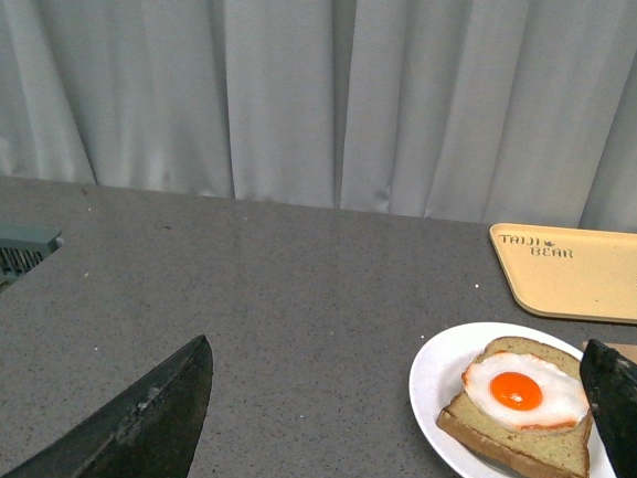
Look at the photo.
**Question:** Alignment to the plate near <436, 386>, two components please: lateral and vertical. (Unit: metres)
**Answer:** 0.068 right, 0.231 down

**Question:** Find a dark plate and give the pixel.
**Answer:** not in this picture

